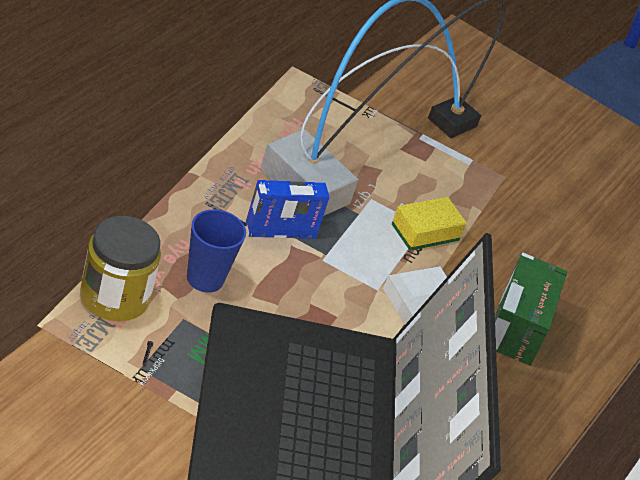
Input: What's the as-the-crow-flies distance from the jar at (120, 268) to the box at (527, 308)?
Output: 0.53 m
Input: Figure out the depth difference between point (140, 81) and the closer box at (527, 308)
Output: 1.68 m
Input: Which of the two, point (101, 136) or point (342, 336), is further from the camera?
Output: point (101, 136)
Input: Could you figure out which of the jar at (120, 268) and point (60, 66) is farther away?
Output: point (60, 66)
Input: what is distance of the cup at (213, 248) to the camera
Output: 1.90 m
